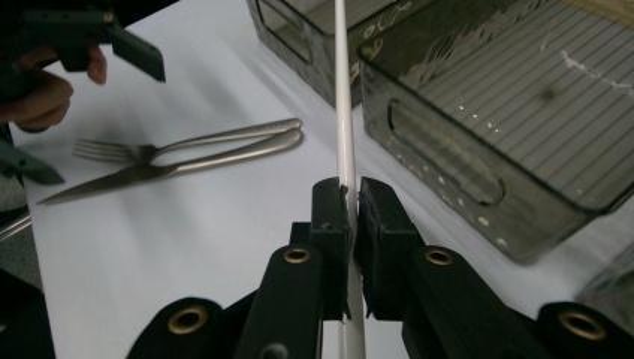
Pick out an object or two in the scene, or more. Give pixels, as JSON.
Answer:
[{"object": "stick", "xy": [344, 135]}]

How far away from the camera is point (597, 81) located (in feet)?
0.828

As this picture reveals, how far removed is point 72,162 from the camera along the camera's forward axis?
0.989ft

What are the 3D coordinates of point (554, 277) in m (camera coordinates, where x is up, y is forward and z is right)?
(-0.057, 0.187, 0.138)

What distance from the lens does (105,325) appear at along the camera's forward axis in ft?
0.714

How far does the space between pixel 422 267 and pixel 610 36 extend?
340 millimetres

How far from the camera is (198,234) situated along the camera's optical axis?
242mm

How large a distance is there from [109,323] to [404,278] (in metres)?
0.229

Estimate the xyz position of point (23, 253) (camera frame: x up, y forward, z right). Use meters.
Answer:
(-0.244, 1.065, -0.968)

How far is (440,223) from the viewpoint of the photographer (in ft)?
0.705

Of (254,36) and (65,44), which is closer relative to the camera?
(65,44)

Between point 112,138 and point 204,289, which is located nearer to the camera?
point 204,289

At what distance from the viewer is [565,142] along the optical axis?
22.9cm

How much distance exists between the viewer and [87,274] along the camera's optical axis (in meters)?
0.240

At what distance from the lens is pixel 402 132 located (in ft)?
0.702

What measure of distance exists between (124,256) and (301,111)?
18.2cm

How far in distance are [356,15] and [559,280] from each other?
0.975 feet

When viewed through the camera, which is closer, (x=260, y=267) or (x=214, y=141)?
(x=260, y=267)
